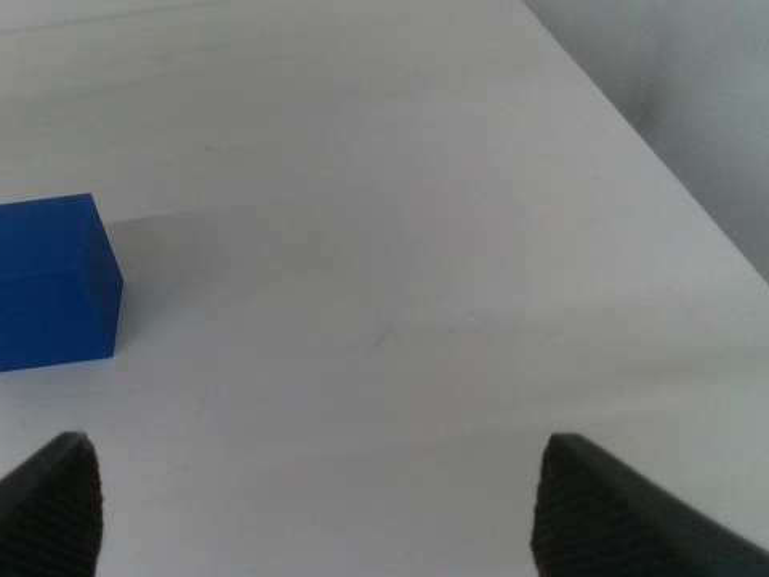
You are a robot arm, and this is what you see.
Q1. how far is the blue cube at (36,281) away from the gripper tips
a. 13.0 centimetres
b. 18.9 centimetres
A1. b

